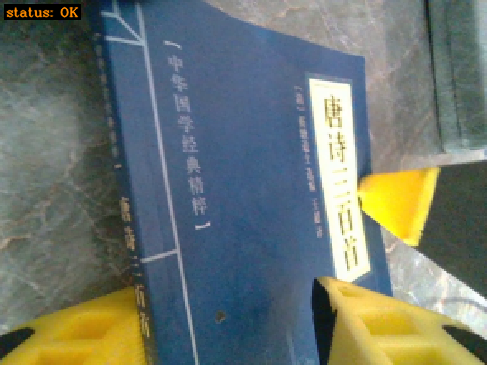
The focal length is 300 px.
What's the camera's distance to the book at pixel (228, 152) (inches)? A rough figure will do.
4
